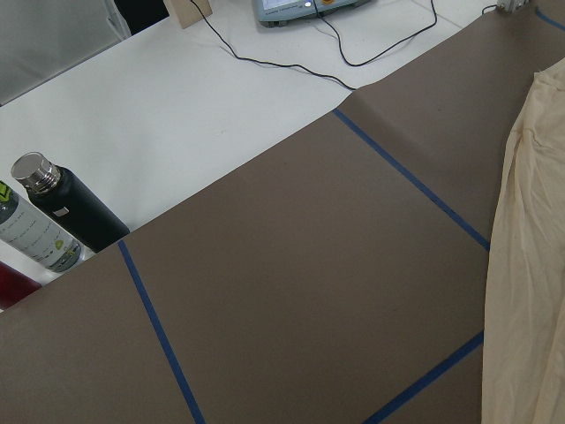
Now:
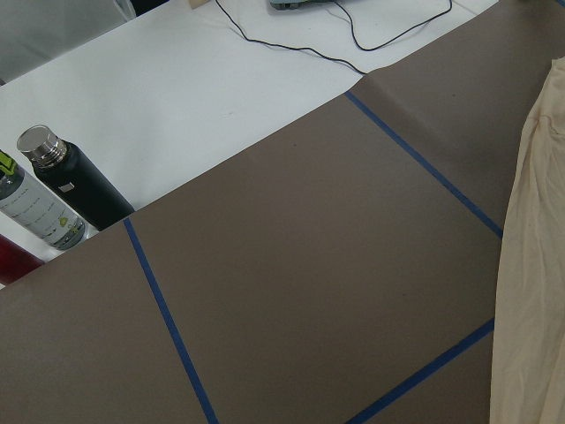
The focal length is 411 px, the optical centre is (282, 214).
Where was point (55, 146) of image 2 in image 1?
[49, 172]
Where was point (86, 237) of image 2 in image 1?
[81, 258]
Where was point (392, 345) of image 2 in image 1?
[384, 361]
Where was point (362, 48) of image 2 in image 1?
[350, 63]
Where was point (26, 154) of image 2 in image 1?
[21, 181]
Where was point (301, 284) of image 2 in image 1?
[294, 302]
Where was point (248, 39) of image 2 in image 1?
[238, 57]
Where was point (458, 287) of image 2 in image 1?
[448, 301]
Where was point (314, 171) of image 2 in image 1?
[305, 189]
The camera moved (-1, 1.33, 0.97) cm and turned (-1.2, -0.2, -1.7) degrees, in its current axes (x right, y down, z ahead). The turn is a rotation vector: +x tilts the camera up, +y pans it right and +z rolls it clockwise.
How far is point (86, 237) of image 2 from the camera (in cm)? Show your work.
In image 1: (81, 258)
Lens distortion: small
With the camera's turn undone = (81, 258) rotated by (1.2, 0.2, 1.7) degrees = (82, 243)
Parallax in y = 243 - 237 = 6 px, too small to triangulate
Depth by eye ≈ 73.7 cm
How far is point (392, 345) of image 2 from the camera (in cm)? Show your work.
In image 1: (384, 361)
Lens distortion: small
With the camera's turn undone = (384, 361) rotated by (1.2, 0.2, 1.7) degrees = (381, 354)
Parallax in x = 381 - 392 = -11 px
Pixels from centre = 381 - 282 = 99 px
Depth = (focal length × move right - pixels from centre × move ahead) / parallax = (411 × (-1) - 99 × 0.97) / (-11) = (-411 - 96.03) / (-11) = -507.03 / (-11) = 46.1 cm
